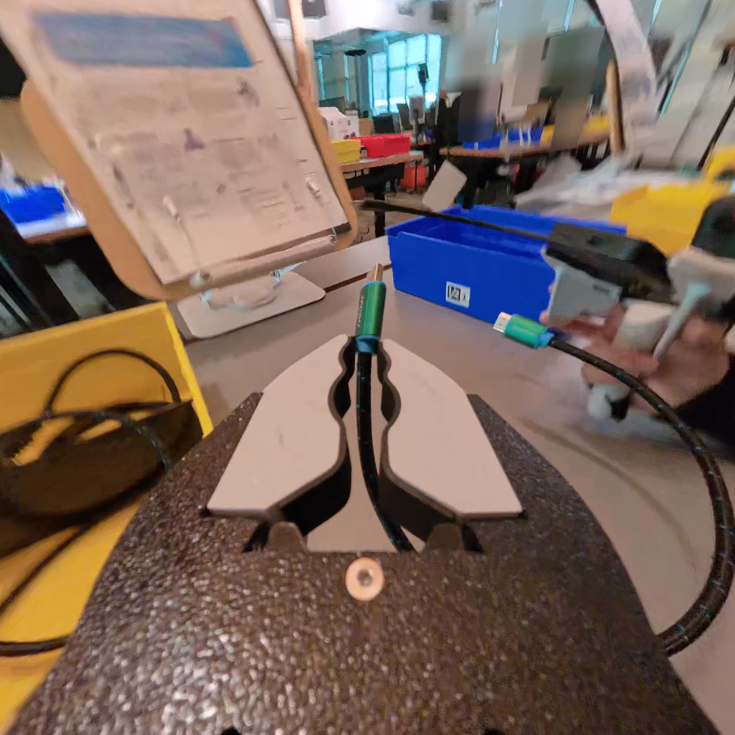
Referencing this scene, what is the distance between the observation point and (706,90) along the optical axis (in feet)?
9.360

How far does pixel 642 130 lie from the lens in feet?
3.056

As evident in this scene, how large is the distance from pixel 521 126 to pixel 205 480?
4.021 meters

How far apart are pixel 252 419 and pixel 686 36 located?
6641 mm

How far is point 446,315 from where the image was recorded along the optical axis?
0.474 metres

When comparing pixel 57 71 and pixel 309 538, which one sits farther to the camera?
pixel 57 71

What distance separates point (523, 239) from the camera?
536mm

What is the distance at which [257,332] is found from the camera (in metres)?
0.462

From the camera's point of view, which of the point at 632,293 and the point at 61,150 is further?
the point at 61,150

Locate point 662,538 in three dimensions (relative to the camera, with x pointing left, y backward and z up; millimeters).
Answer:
(-206, -215, -120)

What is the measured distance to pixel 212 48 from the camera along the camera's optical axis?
1.245ft

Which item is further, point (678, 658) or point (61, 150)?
point (61, 150)

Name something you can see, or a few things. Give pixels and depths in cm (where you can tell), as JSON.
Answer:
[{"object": "black switch", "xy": [596, 249], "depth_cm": 18.0}, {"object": "grey table", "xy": [497, 390], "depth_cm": 34.0}, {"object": "blue bin", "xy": [469, 258], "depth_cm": 41.1}, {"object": "green plug", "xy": [371, 308], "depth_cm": 13.4}, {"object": "yellow bin", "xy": [91, 350], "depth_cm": 29.8}, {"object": "thin black cable", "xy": [449, 216]}]

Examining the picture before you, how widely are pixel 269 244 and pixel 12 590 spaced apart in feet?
1.275

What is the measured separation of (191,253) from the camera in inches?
14.22

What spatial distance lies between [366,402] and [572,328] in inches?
9.65

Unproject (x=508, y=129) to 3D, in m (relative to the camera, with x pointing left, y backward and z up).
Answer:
(-1.401, -3.070, 2.365)

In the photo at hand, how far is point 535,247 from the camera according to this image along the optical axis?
20.79 inches
